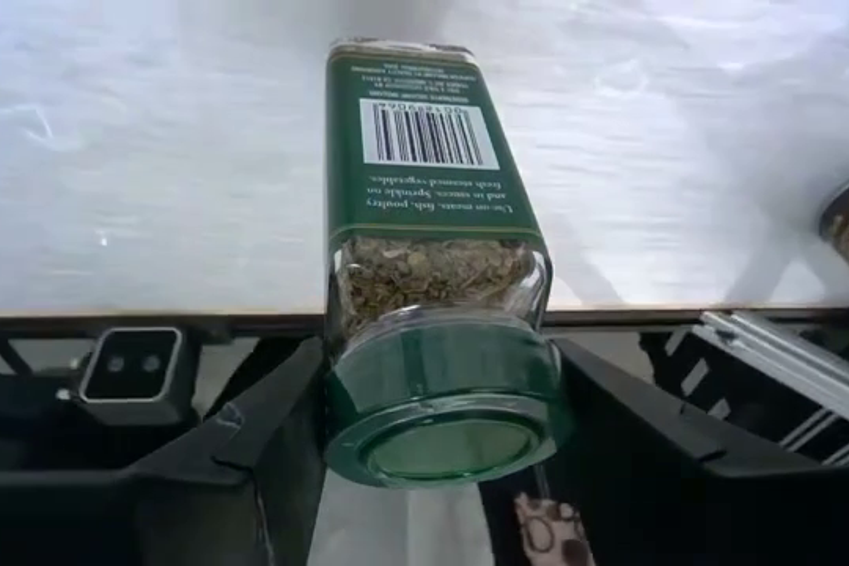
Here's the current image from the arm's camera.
From the image, the width of the green-lidded spice jar at x=447, y=409 is estimated at 4 cm.
